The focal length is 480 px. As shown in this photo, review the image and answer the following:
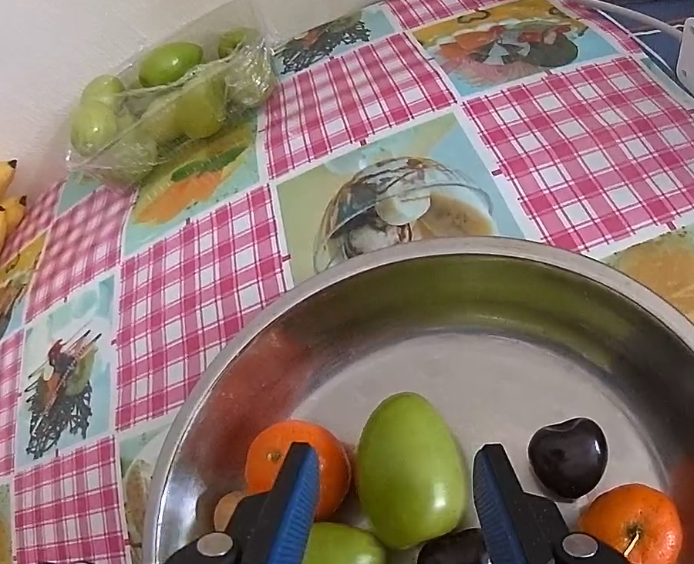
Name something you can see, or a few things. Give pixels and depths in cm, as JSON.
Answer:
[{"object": "steel bowl", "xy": [536, 280], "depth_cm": 16.6}]

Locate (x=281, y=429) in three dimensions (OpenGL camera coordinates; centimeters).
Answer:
(-2.6, -5.5, -17.2)

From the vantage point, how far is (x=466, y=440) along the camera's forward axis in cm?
17.0

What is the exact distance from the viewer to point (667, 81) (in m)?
0.22

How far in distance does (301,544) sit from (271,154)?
0.25 meters

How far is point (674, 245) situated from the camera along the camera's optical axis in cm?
17.6

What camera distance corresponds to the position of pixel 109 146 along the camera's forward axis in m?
0.32

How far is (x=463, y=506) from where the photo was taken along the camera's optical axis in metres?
0.14

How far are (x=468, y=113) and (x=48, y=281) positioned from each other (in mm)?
349

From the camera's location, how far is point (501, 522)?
82 millimetres

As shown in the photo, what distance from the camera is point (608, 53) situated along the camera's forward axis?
24.9 centimetres

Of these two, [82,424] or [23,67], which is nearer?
[82,424]

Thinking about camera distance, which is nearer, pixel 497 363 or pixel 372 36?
pixel 497 363

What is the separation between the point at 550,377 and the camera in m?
0.17

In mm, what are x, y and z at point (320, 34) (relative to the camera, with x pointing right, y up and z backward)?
(-28, 221, -381)

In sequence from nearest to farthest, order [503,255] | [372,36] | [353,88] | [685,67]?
1. [503,255]
2. [685,67]
3. [353,88]
4. [372,36]

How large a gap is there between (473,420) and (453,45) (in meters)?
0.26

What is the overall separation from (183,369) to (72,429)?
0.327 feet
